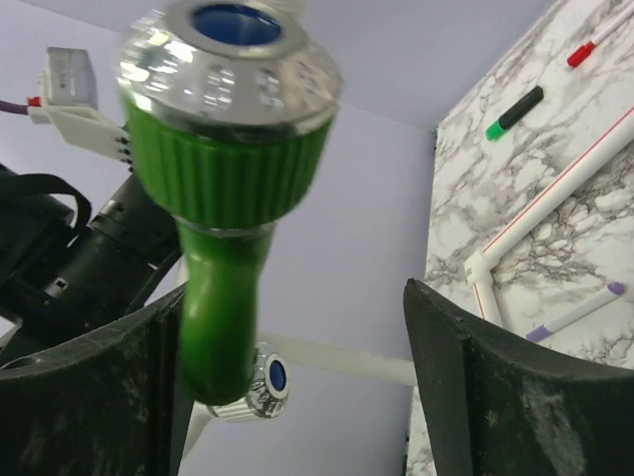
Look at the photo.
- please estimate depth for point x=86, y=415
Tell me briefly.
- Somewhere near 7.3 cm.
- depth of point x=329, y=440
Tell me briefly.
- The depth is 68.1 cm.
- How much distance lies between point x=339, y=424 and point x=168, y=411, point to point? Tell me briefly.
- Somewhere around 65.4 cm.
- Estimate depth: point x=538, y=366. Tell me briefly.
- I'd say 6.9 cm.
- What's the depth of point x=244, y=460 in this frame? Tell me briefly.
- It's about 64.0 cm away.
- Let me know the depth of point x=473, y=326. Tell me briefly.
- It's 9.6 cm away.
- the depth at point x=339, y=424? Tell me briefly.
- Maybe 69.2 cm.
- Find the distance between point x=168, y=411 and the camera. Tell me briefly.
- About 10.9 cm from the camera.
